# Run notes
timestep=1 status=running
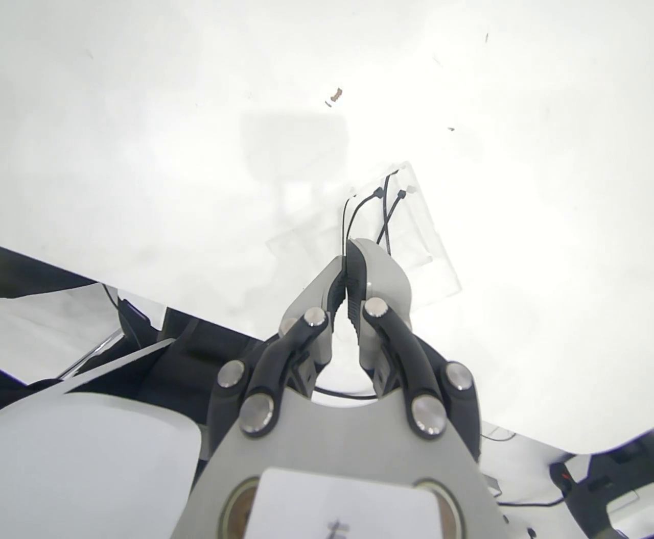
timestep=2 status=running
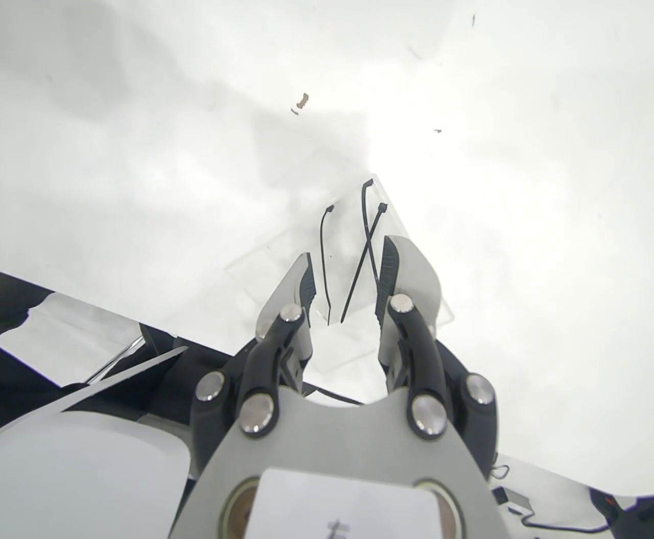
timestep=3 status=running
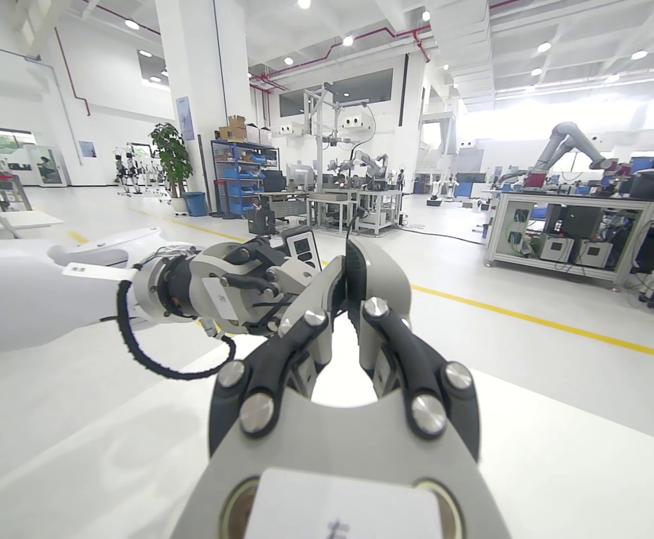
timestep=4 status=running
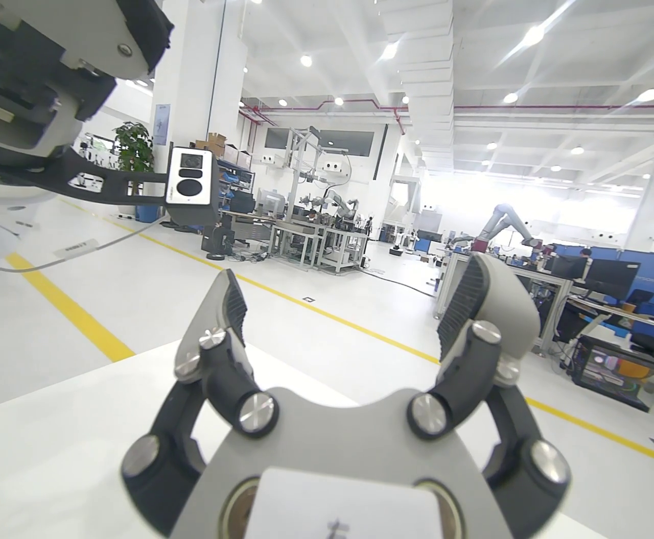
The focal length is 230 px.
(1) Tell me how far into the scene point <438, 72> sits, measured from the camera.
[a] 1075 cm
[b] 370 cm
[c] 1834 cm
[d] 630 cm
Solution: [b]
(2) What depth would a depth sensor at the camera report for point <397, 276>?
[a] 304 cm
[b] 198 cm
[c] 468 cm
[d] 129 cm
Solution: [c]
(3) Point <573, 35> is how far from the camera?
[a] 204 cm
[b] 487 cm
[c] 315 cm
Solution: [c]
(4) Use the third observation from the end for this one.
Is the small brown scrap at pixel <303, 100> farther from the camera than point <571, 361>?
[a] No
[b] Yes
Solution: [a]
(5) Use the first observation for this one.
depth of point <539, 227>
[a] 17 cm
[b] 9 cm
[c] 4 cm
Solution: [a]
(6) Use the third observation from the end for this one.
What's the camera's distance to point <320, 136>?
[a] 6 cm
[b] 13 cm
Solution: [b]
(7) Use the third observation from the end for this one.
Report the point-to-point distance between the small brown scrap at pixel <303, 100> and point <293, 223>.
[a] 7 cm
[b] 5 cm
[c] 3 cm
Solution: [a]
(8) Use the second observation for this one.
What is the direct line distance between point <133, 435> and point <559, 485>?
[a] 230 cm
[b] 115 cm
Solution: [a]
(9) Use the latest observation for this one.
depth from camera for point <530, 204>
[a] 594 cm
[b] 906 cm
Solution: [a]
